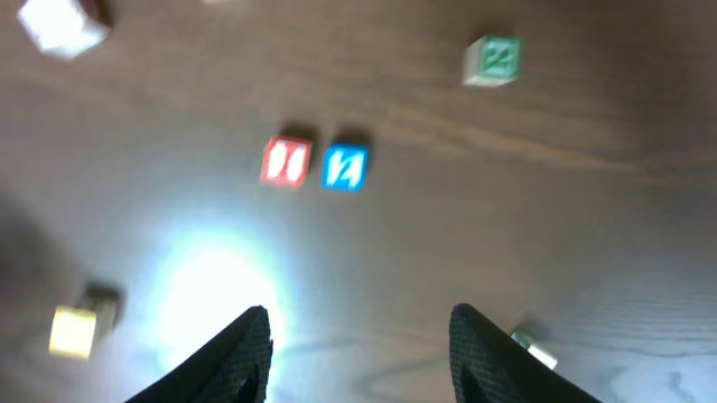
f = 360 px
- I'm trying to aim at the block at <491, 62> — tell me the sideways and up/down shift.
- Right by 10 cm, up by 5 cm
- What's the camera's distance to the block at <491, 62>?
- 27 cm
